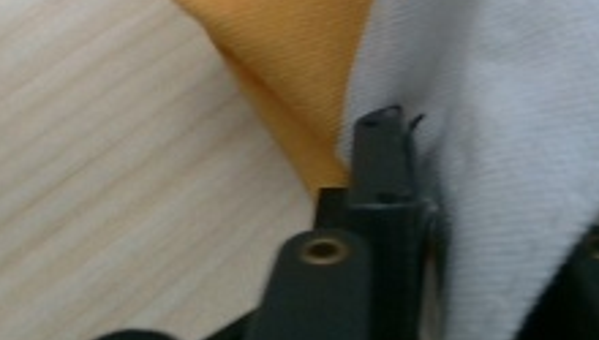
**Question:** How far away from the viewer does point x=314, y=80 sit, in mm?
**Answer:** Estimated at 129 millimetres.

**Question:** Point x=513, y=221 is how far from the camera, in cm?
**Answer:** 7.2 centimetres from the camera.

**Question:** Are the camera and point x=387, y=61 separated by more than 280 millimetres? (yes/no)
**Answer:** No

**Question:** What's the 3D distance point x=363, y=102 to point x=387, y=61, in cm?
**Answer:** It comes to 1.2 centimetres.

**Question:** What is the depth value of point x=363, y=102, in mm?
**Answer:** About 122 millimetres.

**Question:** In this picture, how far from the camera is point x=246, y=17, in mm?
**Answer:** I'd estimate 124 millimetres.

